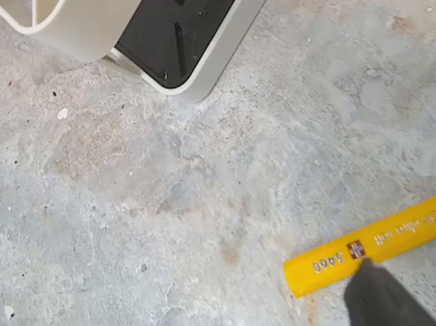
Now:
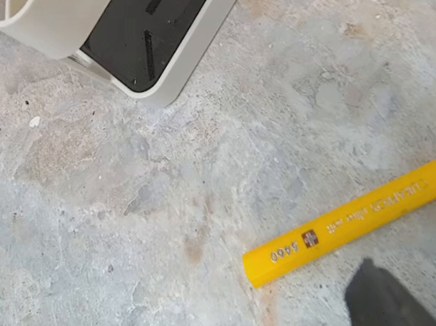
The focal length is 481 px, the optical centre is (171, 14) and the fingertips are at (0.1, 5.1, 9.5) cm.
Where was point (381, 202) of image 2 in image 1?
[435, 213]
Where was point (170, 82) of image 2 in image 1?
[203, 78]
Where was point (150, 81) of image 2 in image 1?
[182, 77]
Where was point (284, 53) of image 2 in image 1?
[325, 48]
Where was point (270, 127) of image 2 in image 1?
[310, 126]
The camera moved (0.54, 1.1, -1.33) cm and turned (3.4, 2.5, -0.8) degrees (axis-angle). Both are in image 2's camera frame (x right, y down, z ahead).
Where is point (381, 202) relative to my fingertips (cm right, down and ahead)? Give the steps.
Same point in image 1: (435, 213)
Lens distortion: small
With the camera's turn undone = (435, 213) rotated by (-3.4, -2.5, 0.8) degrees = (412, 246)
Disparity in y = 246 - 202 = 44 px
Pixels from centre = 246 - 14 = 232 px
Depth = (focal length * move down - pixels from centre * move ahead) / disparity = (481 * 1.1 - 232 * (-1.33)) / 44 = (529.1 - (-308.56)) / 44 = 837.66 / 44 = 19.0 cm
Right of the camera ≈ 8.4 cm
Down from the camera ≈ 6.9 cm
From the fingertips = (right, down, depth) - fingertips = (8.4, 6.9, 19.0) - (0.1, 5.1, 9.5) = (8.3, 1.8, 9.5) cm
Would closing now pinch that exact spot? no
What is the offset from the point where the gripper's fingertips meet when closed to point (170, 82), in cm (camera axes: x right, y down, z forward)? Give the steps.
Same point in image 1: (203, 78)
Lens distortion: small
With the camera's turn undone = (203, 78) rotated by (-3.4, -2.5, 0.8) degrees = (181, 107)
Disparity in y = 107 - 82 = 25 px
Pixels from centre = 107 - 14 = 93 px
Depth = (focal length * move down - pixels from centre * move ahead) / disparity = (481 * 1.1 - 93 * (-1.33)) / 25 = (529.1 - (-123.69)) / 25 = 652.79 / 25 = 26.1 cm
Right of the camera ≈ 0.0 cm
Down from the camera ≈ 3.5 cm
From the fingertips = (right, down, depth) - fingertips = (0.0, 3.5, 26.1) - (0.1, 5.1, 9.5) = (-0.1, -1.6, 16.6) cm
Would closing now pinch that exact spot? no
